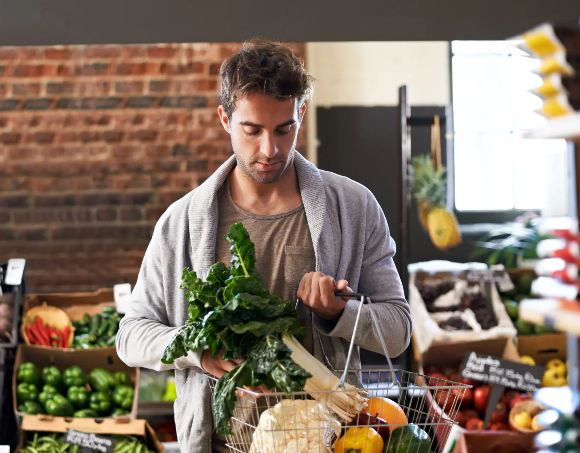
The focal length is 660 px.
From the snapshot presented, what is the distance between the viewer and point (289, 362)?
1381 mm

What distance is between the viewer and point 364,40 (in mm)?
2880

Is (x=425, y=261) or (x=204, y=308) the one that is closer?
(x=204, y=308)

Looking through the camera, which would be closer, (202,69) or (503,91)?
(202,69)

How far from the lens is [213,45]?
412 cm

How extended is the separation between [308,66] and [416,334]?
2.05 meters

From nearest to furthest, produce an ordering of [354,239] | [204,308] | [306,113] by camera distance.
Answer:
[204,308], [354,239], [306,113]

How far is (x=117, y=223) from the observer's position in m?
4.13

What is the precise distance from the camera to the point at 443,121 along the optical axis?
140 inches

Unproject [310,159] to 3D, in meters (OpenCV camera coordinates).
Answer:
(0.14, -0.47, 4.62)

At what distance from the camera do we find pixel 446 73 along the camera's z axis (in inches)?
187

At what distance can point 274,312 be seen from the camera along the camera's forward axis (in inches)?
61.1

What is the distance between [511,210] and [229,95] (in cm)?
333

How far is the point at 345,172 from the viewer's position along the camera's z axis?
459 cm

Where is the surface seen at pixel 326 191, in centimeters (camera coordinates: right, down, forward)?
(11, -10, 197)

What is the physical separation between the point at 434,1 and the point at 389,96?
1.78 meters

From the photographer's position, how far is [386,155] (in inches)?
180

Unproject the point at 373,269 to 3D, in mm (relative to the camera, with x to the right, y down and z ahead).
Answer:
(244, 126, 1947)

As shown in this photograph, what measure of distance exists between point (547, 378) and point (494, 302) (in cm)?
46

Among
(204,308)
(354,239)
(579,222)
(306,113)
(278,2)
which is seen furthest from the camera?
(306,113)

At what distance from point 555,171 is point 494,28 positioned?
1.95 meters

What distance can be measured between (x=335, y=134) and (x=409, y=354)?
1671 mm

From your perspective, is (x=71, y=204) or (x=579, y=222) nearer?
(x=579, y=222)
